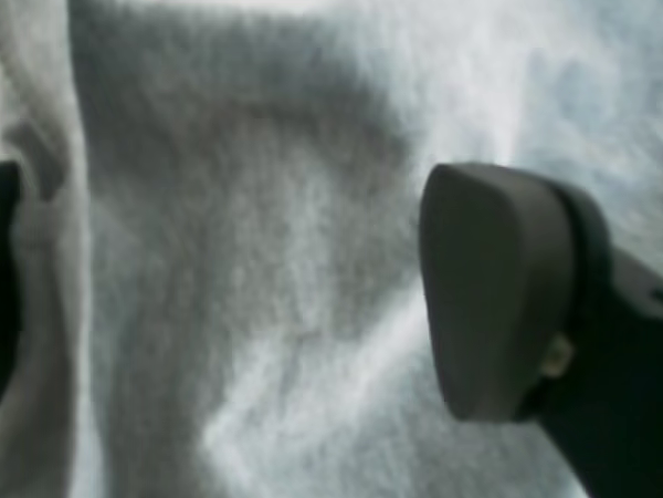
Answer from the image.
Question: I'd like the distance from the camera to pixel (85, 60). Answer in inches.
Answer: 3.7 in

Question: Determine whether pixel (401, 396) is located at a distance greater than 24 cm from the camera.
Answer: No

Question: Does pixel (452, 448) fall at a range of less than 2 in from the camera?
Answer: No

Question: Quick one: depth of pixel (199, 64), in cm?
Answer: 9.9 cm

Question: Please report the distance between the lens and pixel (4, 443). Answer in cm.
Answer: 8.9 cm

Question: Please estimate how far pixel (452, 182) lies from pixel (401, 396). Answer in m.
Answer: 0.043 m

